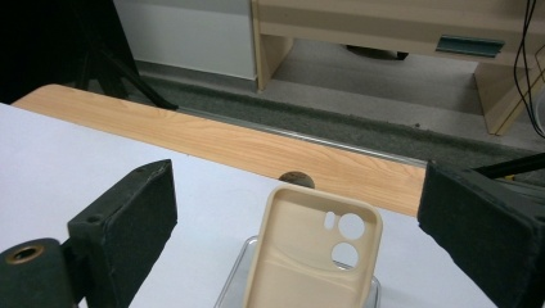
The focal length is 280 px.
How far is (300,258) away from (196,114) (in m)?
1.388

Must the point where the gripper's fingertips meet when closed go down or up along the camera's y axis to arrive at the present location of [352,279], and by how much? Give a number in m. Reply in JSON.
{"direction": "down", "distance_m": 0.079}

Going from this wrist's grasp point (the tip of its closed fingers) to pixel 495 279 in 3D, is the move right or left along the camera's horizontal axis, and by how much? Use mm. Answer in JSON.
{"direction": "right", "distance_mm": 46}

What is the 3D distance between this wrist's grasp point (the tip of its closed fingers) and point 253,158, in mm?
287

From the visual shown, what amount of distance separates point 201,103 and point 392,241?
1434mm

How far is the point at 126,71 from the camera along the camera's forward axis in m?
1.426

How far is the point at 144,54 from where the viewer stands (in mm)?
1698

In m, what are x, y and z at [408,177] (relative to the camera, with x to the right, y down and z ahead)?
(0.177, 0.032, 0.363)

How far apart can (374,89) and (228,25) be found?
2.873 feet

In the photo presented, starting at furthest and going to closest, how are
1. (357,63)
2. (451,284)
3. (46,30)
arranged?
(357,63) → (46,30) → (451,284)

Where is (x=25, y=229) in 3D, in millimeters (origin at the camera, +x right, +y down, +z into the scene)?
(-272, 84, 306)

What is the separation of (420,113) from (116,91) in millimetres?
1613

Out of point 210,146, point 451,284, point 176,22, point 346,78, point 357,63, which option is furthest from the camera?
point 357,63

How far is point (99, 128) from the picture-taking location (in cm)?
45.8

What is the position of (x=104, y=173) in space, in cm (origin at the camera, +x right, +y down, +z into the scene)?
(-21.6, 2.7, 35.9)

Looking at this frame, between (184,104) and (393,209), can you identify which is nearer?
(393,209)

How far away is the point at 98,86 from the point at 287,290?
168.0cm

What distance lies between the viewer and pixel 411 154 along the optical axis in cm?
124.2

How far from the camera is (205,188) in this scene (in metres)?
0.338

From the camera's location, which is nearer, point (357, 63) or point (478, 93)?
point (478, 93)

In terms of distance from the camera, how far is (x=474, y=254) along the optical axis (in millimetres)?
74

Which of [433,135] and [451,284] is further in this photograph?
[433,135]

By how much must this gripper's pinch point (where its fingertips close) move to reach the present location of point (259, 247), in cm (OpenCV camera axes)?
(-1.8, 6.1, 8.9)

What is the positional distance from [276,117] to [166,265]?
1224mm

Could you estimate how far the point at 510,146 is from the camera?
1.249 metres

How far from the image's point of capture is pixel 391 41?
3.826ft

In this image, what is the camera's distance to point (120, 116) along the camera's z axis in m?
0.479
